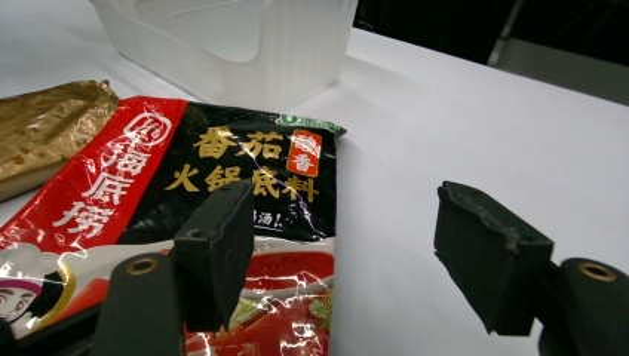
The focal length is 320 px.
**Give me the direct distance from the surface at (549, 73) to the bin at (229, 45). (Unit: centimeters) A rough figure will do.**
153 cm

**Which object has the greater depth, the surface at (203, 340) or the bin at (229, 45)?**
the bin at (229, 45)

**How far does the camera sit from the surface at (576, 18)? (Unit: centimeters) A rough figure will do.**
137 cm

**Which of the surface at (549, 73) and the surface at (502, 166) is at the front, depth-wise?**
the surface at (502, 166)

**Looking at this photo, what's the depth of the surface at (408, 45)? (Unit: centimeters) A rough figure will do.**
41 cm

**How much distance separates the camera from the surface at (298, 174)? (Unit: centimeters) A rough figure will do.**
17 cm

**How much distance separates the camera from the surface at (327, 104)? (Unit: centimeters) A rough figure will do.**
29 cm

